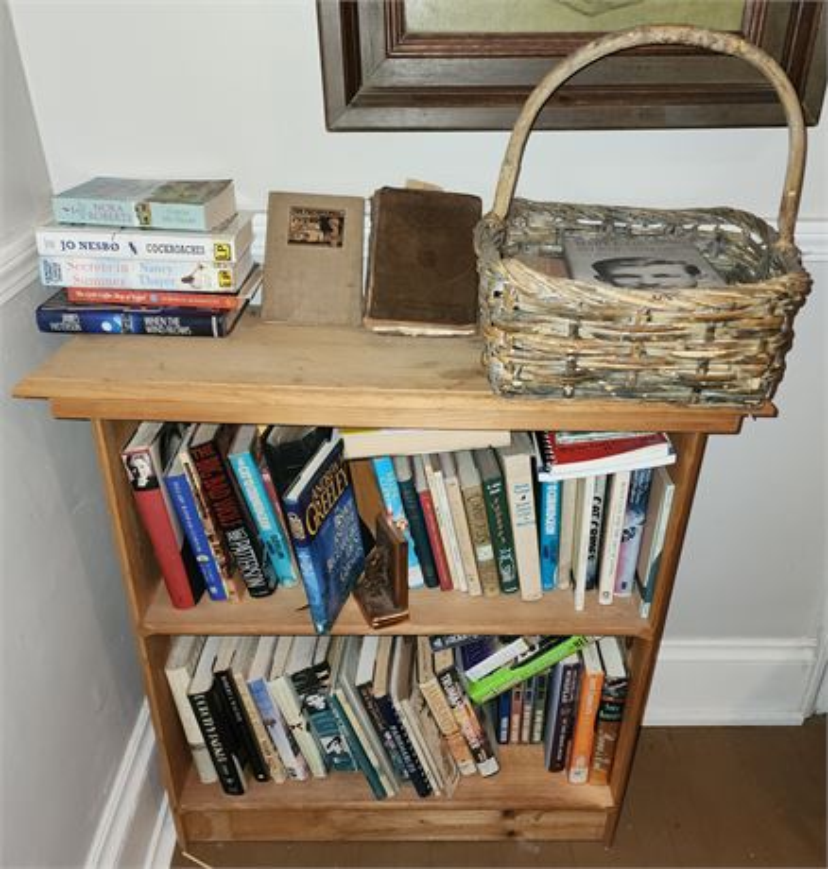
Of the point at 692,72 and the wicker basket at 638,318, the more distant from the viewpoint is the point at 692,72.
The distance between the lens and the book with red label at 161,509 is 5.1 ft.
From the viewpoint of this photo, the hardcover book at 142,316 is 5.0 ft away.
